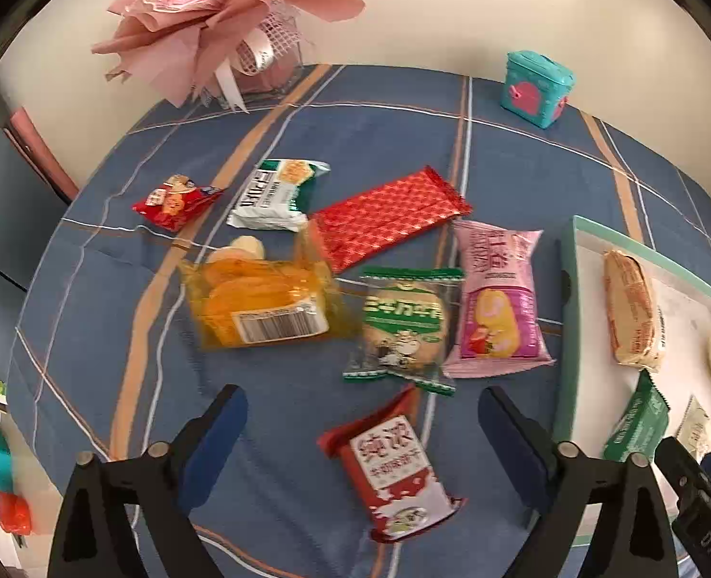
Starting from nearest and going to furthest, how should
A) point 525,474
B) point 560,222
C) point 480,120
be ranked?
point 525,474 → point 560,222 → point 480,120

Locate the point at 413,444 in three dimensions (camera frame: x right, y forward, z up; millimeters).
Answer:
(29, 134, -79)

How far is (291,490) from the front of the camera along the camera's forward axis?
0.472 ft

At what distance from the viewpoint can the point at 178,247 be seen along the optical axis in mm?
238

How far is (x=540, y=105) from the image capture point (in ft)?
0.838

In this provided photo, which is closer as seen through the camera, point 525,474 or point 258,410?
point 525,474

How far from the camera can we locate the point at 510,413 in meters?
0.080

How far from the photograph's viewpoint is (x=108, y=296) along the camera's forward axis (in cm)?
22.3

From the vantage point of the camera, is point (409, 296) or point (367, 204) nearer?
point (409, 296)

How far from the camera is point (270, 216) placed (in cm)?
21.5

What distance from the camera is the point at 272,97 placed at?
0.350 m

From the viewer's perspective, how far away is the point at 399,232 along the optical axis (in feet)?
0.686

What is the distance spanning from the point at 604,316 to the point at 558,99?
0.863 feet

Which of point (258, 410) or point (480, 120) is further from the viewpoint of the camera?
point (480, 120)

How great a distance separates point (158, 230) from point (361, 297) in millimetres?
225

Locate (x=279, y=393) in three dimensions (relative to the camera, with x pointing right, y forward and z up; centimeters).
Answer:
(-4.8, 17.4, -6.5)

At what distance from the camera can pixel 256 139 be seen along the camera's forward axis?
0.972 feet

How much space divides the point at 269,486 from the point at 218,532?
58mm

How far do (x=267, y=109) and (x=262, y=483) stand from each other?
41.2 centimetres

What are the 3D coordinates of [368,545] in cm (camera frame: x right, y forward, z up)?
(0.7, 12.3, -14.8)

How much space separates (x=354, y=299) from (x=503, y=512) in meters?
0.175

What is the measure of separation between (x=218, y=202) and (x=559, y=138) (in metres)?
0.399

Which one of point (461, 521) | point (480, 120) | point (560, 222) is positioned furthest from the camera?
point (480, 120)
